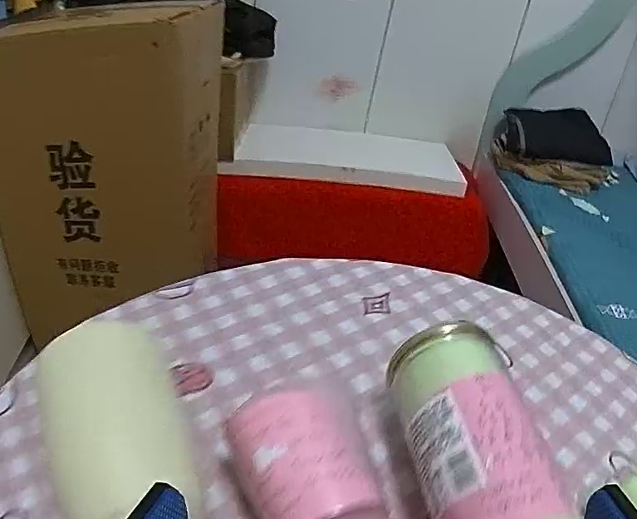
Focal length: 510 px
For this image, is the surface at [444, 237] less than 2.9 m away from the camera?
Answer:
Yes.
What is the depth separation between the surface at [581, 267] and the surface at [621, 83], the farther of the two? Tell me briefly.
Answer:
0.42 m farther.
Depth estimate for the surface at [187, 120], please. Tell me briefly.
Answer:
Looks like 0.91 m.
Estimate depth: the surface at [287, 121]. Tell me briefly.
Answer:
1.60 m or so.
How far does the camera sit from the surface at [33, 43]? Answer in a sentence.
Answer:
The depth is 0.76 m.
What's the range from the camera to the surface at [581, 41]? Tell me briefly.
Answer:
Maybe 1.36 m.
